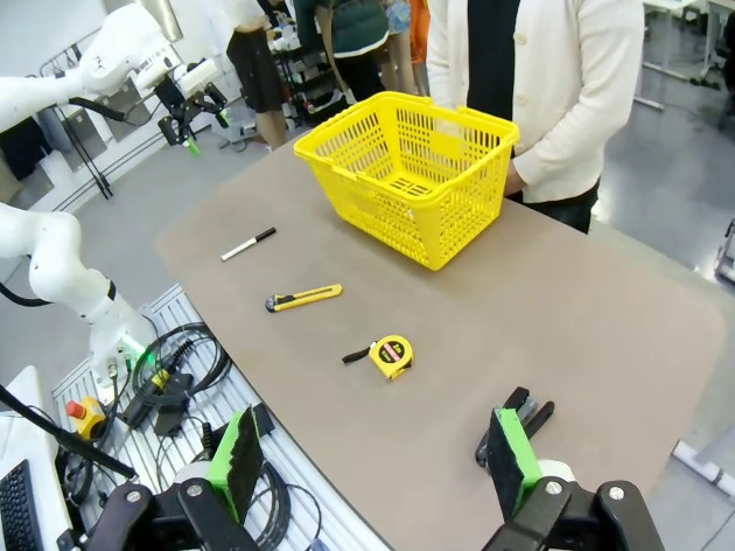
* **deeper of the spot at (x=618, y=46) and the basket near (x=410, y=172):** basket near (x=410, y=172)
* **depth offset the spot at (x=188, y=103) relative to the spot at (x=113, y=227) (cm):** -238.6
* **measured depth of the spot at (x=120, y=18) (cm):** 57.2
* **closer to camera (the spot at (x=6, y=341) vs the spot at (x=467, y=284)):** spot at (x=467, y=284)
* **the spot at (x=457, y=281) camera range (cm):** 69.7
